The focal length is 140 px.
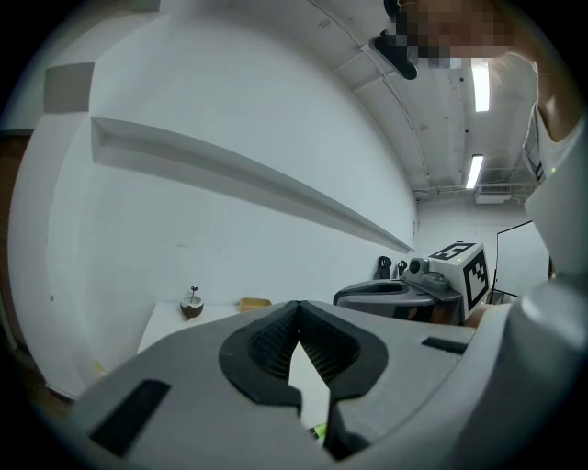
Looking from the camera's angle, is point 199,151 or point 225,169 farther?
point 225,169

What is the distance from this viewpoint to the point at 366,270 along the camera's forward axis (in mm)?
1595

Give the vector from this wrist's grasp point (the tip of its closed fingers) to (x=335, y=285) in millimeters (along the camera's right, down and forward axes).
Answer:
(370, 441, 1115)

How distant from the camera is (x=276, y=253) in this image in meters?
0.852

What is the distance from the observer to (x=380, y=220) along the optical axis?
1.508m

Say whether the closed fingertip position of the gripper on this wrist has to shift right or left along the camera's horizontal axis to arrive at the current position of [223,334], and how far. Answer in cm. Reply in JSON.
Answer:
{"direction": "left", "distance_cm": 4.3}

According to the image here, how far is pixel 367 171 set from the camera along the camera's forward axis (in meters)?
1.320

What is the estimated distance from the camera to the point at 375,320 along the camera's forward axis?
6.3cm

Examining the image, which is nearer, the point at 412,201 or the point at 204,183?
the point at 204,183

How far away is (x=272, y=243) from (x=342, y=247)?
0.724 metres

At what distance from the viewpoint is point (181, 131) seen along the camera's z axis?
1.296ft

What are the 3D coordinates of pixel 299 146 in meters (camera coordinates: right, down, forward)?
(0.022, -0.531, 0.763)

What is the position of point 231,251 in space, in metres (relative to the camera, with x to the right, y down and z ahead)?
(-0.337, 0.094, 0.694)

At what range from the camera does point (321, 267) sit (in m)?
1.096

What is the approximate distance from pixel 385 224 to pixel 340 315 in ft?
6.273

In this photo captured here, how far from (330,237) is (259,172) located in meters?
0.763

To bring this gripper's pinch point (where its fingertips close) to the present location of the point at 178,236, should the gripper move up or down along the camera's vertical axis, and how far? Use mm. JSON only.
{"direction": "up", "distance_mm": 39}

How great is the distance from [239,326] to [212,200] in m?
0.723

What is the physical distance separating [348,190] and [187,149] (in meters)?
1.114

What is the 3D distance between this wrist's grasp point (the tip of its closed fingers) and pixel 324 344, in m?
0.043

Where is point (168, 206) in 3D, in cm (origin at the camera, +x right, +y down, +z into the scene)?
(-59.1, -12.8, 50.6)

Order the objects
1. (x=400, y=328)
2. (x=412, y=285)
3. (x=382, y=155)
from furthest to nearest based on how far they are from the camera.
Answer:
(x=382, y=155) → (x=412, y=285) → (x=400, y=328)

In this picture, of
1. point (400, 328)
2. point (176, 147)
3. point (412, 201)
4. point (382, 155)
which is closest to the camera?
point (400, 328)

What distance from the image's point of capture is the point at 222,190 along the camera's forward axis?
0.660 metres

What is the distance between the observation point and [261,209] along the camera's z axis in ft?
2.598

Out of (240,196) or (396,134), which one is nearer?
(240,196)

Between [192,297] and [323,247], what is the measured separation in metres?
0.939
